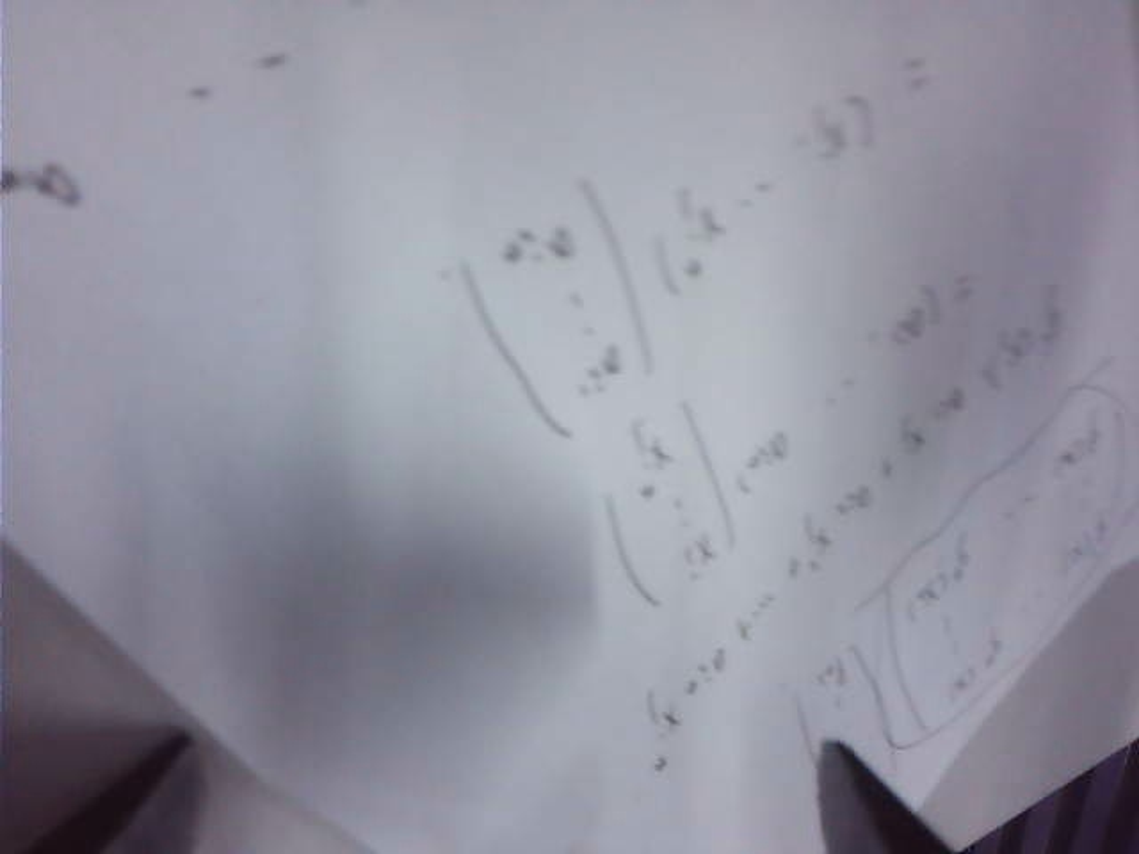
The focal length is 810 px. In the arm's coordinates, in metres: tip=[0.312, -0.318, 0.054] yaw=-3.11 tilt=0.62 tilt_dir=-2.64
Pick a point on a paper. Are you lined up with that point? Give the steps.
Paper: pixel (533, 321)
Spot straight below the gripper: (429, 660)
Gap right in the image ≈ 0.015 m
Gap up in the image ≈ 0.048 m
Image right, in the arm's axes = (cos(yaw), sin(yaw)) = (cos(-3.11), sin(-3.11)) = (-1.000, -0.032)
Image up, in the arm's axes = (-sin(yaw), cos(yaw)) = (0.032, -1.000)
Move = gap right * image right + gap up * image up = 0.015 * (-1.000, -0.032) + 0.048 * (0.032, -1.000) = (-0.013, -0.048) m
New position = tip + move = (0.312, -0.318) + (-0.013, -0.048) = (0.299, -0.366) m
Distance to move = sqrt((-0.013)^2 + (-0.048)^2) = 0.050 m
Lined up (within 0.02 m)? 0.050 >= 0.02, so no
